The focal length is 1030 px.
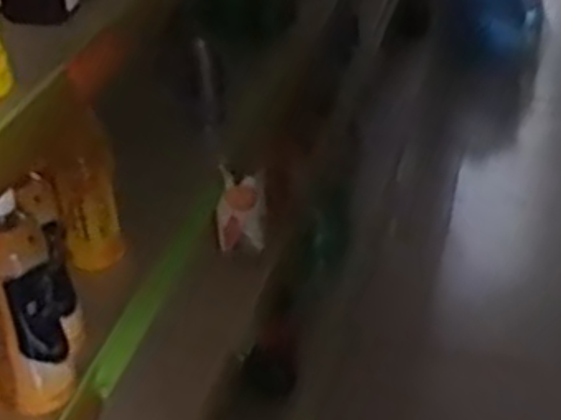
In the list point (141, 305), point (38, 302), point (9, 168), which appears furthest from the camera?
point (141, 305)

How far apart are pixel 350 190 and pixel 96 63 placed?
5.228 feet

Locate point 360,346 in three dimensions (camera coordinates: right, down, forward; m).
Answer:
(0.200, 0.338, 2.556)

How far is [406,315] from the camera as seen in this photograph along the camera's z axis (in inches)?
107.61

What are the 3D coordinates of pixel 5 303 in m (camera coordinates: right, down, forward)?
(-0.225, 0.077, 0.871)

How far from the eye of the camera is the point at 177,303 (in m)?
1.511

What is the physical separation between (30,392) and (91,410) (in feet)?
0.230

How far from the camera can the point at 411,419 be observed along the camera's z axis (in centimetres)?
250.3

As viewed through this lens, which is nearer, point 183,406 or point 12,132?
point 12,132

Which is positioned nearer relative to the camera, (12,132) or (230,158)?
(12,132)

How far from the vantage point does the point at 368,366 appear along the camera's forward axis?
2.542m

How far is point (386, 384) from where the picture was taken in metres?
2.575

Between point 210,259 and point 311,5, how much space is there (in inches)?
19.15

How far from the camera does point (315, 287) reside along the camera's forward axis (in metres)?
2.257

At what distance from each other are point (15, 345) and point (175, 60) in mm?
522

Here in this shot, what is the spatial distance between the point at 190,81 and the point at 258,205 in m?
0.294

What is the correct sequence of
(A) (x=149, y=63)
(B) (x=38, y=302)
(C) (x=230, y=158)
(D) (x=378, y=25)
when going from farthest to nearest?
(D) (x=378, y=25), (C) (x=230, y=158), (A) (x=149, y=63), (B) (x=38, y=302)

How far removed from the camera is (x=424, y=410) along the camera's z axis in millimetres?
2618

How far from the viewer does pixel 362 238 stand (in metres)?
2.516

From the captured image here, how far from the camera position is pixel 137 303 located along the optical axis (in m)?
1.081

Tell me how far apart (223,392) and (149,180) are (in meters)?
0.318

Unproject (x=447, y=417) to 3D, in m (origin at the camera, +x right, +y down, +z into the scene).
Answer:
(0.434, 0.536, 2.664)

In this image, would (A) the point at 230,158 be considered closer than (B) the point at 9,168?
No
